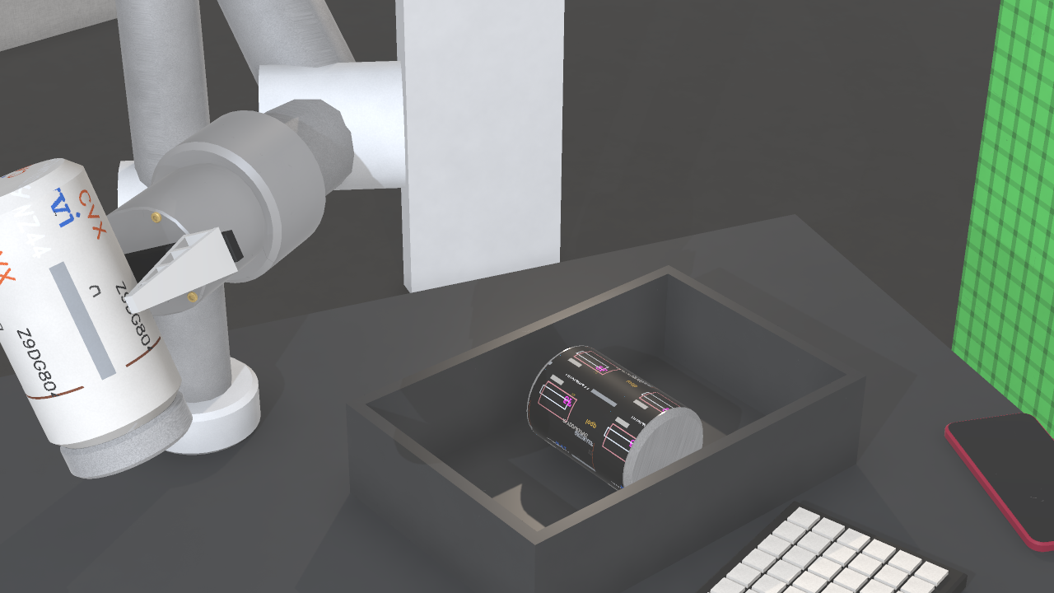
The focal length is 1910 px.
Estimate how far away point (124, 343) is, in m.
0.815
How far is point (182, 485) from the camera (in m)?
1.340
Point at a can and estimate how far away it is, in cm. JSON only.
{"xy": [609, 417], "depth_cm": 129.6}
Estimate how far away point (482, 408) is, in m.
1.374
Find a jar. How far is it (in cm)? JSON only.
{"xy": [81, 326], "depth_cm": 80.4}
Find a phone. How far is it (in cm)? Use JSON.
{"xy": [1012, 470], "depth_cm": 134.8}
